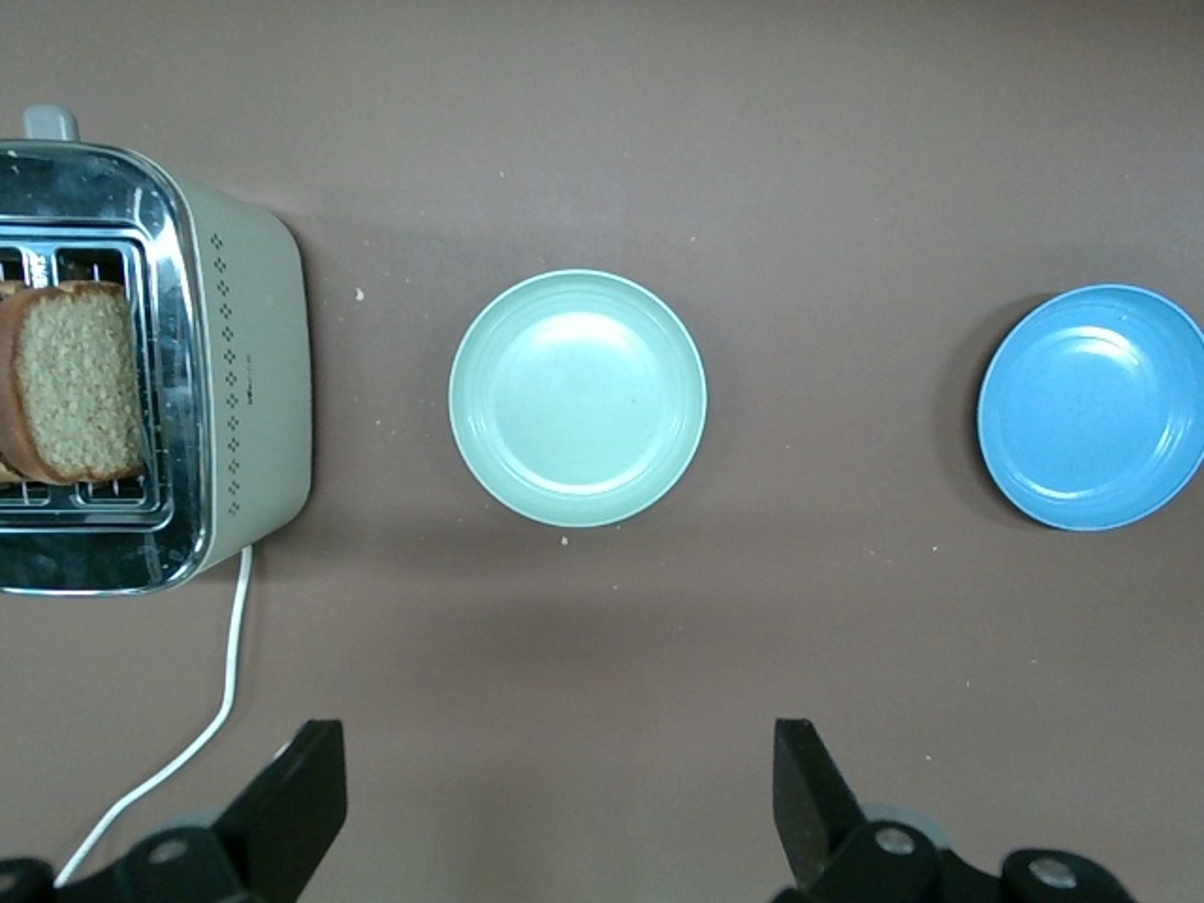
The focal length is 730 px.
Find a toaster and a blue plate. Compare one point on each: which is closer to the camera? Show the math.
Toaster: at (207, 264), depth ≈ 41.1 cm
Blue plate: at (1093, 386), depth ≈ 59.5 cm
Depths: 41.1 < 59.5
Closer to the camera: toaster
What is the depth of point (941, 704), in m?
0.639
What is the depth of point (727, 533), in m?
0.609
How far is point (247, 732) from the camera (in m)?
0.619
